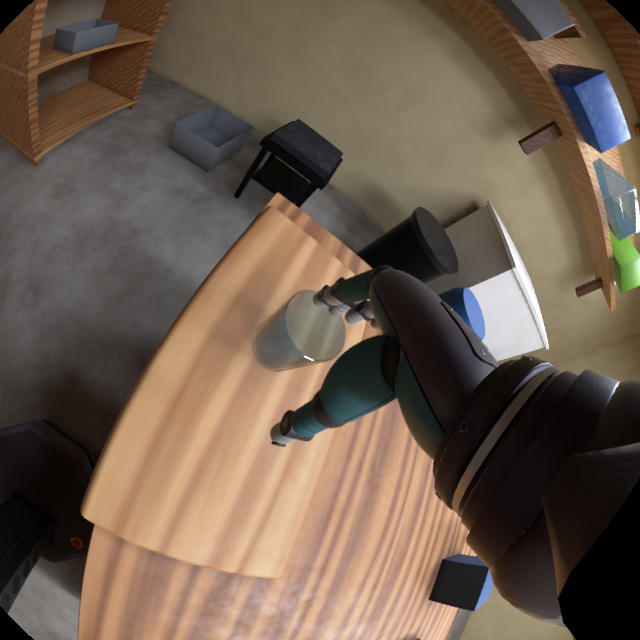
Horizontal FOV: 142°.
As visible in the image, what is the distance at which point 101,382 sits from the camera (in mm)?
789

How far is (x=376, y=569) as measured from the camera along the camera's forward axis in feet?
1.03

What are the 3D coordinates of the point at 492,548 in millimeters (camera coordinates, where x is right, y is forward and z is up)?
(40, 33, -53)

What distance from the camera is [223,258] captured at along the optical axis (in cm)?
32.7

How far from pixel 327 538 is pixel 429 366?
38.5cm

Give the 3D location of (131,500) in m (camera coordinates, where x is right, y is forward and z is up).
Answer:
(-0.191, 0.166, -0.183)

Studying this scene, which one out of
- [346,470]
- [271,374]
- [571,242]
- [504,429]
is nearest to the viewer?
[504,429]

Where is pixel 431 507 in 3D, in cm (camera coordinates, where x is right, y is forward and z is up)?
(25.5, 44.5, -42.9)

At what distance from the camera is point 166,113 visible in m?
1.33

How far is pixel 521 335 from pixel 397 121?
6.502 feet

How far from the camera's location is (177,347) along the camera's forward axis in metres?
0.26

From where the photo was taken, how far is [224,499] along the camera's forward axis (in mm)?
225

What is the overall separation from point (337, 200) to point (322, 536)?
2.36 m

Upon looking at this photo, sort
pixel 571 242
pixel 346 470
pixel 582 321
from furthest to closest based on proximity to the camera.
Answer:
pixel 582 321
pixel 571 242
pixel 346 470

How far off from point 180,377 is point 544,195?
2.76 m

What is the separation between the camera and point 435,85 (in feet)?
3.94

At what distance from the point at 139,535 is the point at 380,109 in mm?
2395

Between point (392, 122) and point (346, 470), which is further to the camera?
point (392, 122)

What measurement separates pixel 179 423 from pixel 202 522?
0.383ft

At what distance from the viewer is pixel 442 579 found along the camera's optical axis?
14.38 inches

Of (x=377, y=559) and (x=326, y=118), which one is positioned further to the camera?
(x=326, y=118)

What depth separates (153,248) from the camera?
1.10 m
